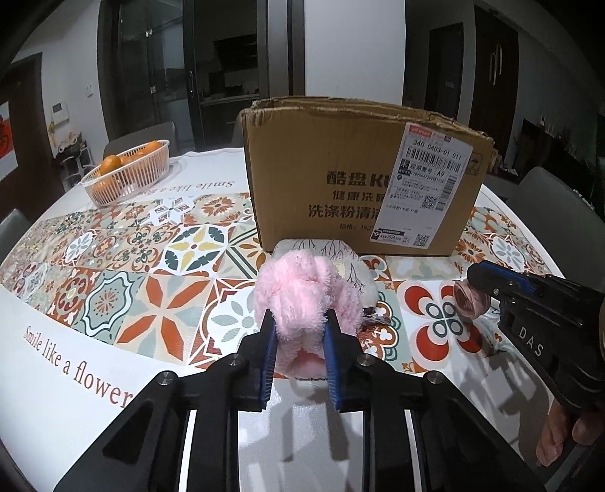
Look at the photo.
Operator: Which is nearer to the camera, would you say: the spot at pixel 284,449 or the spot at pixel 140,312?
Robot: The spot at pixel 284,449
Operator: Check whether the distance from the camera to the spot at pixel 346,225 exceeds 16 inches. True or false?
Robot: False
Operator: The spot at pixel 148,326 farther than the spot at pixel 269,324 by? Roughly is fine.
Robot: 3 inches
